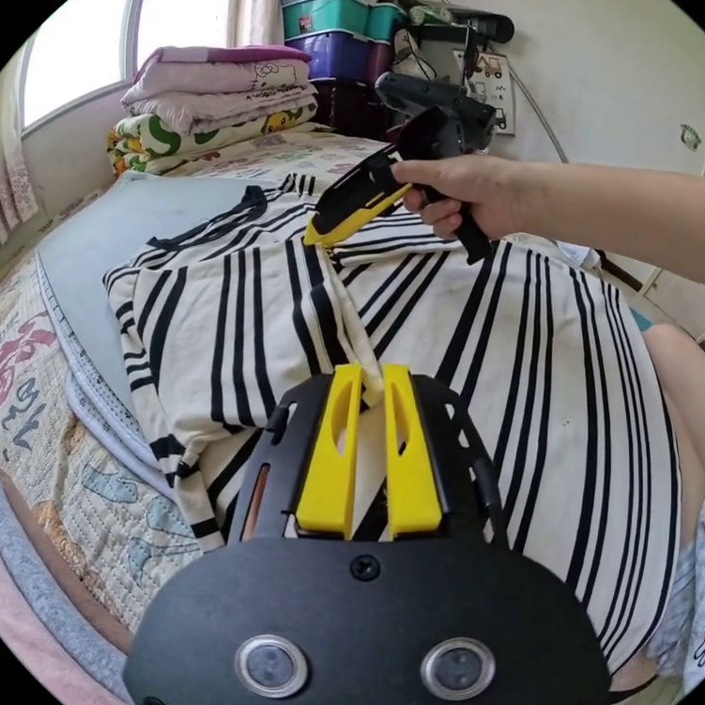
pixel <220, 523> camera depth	0.130 m
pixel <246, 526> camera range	0.059 m
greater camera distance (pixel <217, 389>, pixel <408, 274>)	Pixel <408, 274>
